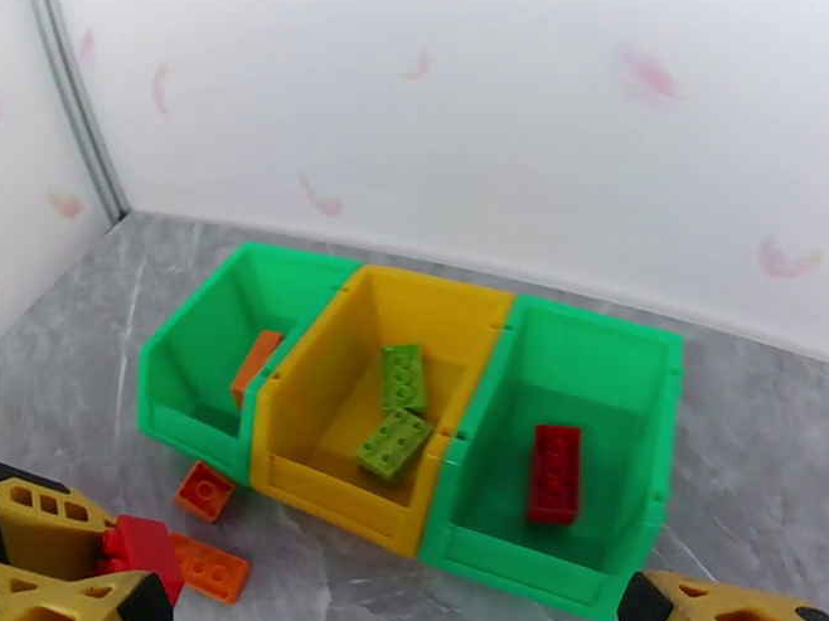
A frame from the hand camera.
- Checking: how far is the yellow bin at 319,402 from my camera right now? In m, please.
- Roughly 0.372 m.
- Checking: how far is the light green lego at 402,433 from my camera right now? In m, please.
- Roughly 0.355 m.
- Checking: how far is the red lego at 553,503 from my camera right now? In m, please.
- Roughly 0.302 m.
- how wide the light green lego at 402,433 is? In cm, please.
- About 3.0 cm.
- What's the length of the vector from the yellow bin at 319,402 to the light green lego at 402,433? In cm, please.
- Best guess: 6.4 cm.
